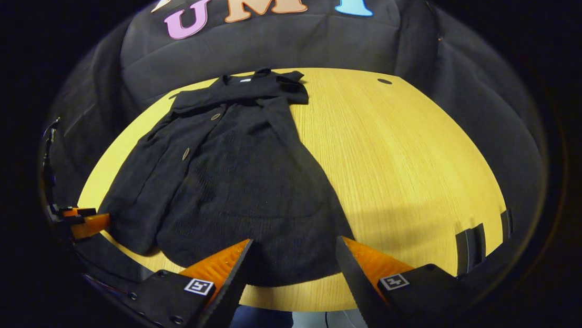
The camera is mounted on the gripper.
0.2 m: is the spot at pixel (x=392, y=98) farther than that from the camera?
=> yep
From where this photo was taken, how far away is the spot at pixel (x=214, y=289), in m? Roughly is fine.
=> 0.06 m
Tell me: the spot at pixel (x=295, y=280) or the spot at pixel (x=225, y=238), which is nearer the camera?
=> the spot at pixel (x=295, y=280)
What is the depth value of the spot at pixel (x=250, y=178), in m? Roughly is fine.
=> 0.18 m
